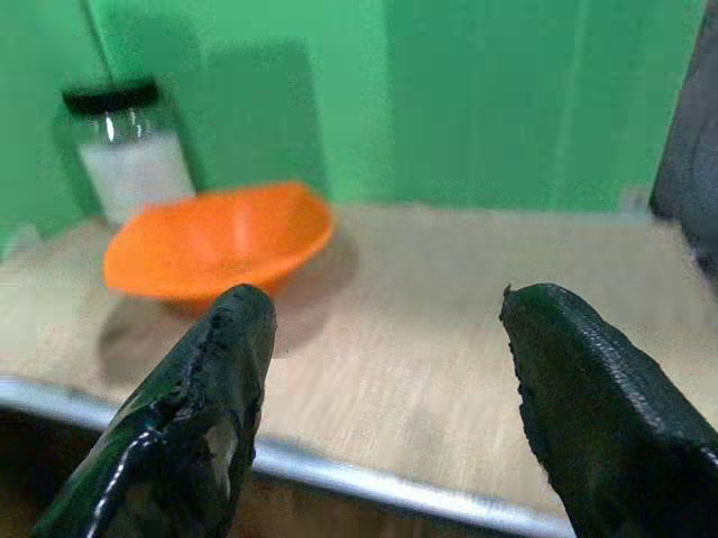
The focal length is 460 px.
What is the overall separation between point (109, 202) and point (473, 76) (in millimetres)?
413

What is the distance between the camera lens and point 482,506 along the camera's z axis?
0.694 ft

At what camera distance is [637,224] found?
1.362 feet

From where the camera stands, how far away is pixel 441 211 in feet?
1.56

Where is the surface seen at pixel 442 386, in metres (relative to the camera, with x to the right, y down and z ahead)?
(0.050, 0.072, 0.275)

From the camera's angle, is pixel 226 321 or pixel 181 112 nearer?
pixel 226 321

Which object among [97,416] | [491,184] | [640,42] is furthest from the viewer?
[491,184]

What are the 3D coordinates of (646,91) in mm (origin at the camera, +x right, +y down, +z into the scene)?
(236, -143, 374)

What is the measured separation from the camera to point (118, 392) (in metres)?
0.30

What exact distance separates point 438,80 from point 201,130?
291 mm

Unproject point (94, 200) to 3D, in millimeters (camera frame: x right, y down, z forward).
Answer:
(-329, -82, 568)

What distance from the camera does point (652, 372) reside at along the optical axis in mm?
66

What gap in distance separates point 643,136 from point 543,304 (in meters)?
0.39

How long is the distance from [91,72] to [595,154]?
56.4 cm

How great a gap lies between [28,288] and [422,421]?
1.297 feet

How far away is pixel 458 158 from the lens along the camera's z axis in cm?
45.5

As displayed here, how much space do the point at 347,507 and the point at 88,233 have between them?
45.6 cm

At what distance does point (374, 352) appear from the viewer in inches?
12.08

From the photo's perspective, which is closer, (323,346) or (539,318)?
(539,318)

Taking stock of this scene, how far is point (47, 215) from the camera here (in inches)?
20.56

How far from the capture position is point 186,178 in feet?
1.80

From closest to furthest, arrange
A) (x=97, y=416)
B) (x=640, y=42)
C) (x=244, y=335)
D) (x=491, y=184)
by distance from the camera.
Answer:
(x=244, y=335), (x=97, y=416), (x=640, y=42), (x=491, y=184)

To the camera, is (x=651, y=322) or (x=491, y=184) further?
(x=491, y=184)
